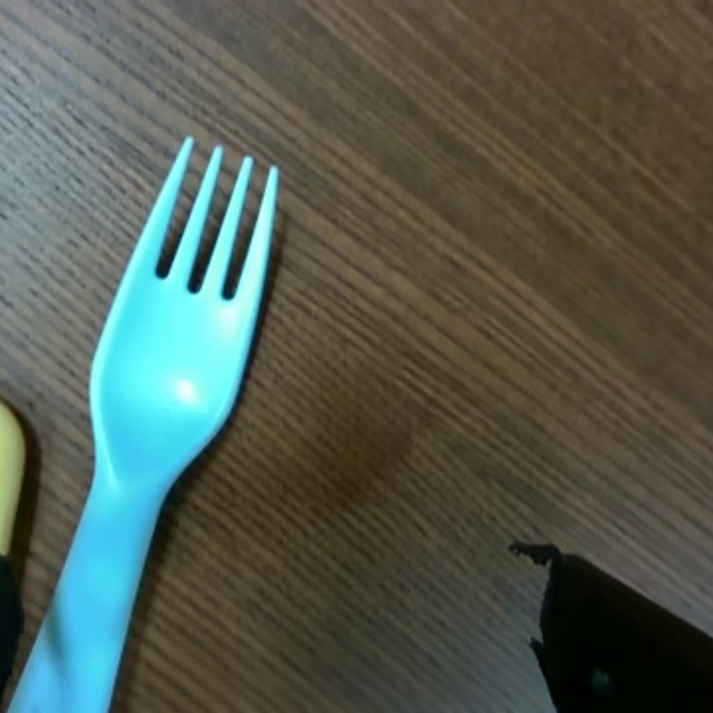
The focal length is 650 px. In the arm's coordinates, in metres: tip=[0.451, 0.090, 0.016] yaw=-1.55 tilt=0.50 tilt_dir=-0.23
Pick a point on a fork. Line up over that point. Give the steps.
Fork: pixel (175, 343)
Spot straight below the gripper: (261, 542)
Offset right in the picture ≈ -0.016 m
Offset up in the picture ≈ 0.036 m
Picture right, in the arm's axes = (cos(yaw), sin(yaw)) = (cos(-1.55), sin(-1.55)) = (0.021, -1.000)
Picture up, in the arm's axes = (-sin(yaw), cos(yaw)) = (1.000, 0.021)
Move = offset right × picture right + offset up × picture up = -0.016 × (0.021, -1.000) + 0.036 × (1.000, 0.021) = (0.036, 0.017) m
New position = tip + move = (0.451, 0.090) + (0.036, 0.017) = (0.487, 0.107) m
Length of the move = √(0.036² + 0.017²) = 0.040 m
Lined up to begin with (within 0.02 m)? 0.040 ≥ 0.02, so no
